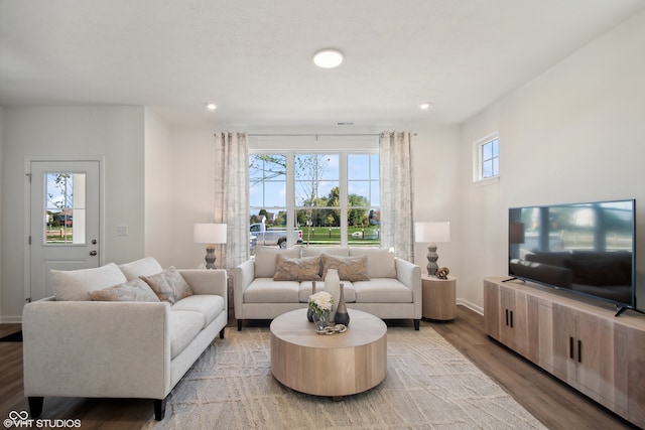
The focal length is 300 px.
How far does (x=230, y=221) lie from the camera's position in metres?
4.36

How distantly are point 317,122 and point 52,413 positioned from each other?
392cm

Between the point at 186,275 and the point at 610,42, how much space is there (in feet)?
13.6

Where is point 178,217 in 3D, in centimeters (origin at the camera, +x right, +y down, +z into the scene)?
(-213, 3, 450)

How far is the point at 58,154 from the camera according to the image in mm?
3725

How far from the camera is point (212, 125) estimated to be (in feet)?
14.8

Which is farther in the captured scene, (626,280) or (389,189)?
(389,189)

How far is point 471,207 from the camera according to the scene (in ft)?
14.1

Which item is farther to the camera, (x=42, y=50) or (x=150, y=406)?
(x=42, y=50)

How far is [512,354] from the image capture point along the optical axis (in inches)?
108

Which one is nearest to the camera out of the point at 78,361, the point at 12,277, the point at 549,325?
the point at 78,361

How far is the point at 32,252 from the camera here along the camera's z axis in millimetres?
3717

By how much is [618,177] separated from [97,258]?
520cm

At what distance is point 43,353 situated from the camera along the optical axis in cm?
187

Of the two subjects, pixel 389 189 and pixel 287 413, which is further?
pixel 389 189

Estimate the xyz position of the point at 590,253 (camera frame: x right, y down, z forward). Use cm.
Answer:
(193, 28, 219)

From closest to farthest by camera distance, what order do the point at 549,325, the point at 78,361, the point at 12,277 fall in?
the point at 78,361 < the point at 549,325 < the point at 12,277

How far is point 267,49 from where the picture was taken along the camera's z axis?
249cm

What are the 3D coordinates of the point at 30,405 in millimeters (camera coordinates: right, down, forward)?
(-1832, 1196, 1910)

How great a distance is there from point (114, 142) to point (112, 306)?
2.66 metres

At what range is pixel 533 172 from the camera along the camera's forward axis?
3.09 meters

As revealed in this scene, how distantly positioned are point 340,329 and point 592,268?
6.11 feet

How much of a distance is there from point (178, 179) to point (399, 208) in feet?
10.7
